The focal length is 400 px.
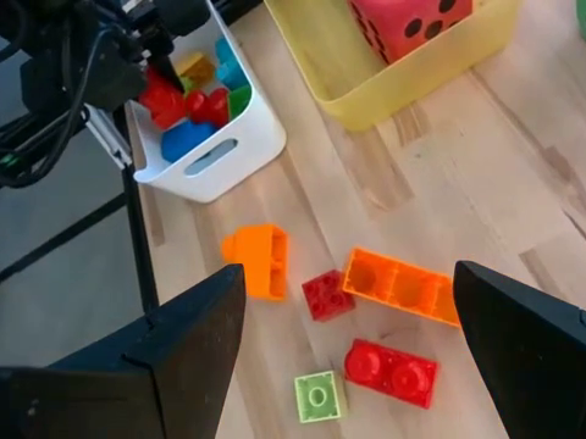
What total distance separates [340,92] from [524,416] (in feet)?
1.188

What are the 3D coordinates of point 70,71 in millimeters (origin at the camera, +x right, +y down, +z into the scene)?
(-177, -118, 327)

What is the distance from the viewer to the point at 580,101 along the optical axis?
0.960 ft

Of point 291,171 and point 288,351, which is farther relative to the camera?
point 291,171

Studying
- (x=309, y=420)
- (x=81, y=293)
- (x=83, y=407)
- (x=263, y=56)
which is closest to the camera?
(x=83, y=407)

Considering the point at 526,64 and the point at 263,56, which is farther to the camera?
the point at 263,56

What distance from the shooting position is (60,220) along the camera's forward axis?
192.9 cm

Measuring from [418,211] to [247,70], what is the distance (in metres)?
0.210

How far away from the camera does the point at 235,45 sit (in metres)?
0.412

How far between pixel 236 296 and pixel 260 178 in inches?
12.52

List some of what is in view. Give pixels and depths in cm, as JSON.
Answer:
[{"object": "white tray", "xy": [219, 159], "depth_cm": 37.0}, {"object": "orange long block", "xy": [402, 287], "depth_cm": 27.2}, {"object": "green block", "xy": [319, 396], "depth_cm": 29.5}]

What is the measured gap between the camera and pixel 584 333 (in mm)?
63

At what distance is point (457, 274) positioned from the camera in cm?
10.4

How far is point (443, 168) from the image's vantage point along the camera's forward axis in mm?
326

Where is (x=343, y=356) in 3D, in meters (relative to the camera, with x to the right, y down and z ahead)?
(0.041, 0.109, 0.315)

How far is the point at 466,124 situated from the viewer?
1.078ft

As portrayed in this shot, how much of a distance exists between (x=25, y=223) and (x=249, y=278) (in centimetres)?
214.6

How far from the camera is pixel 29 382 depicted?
1.53 inches
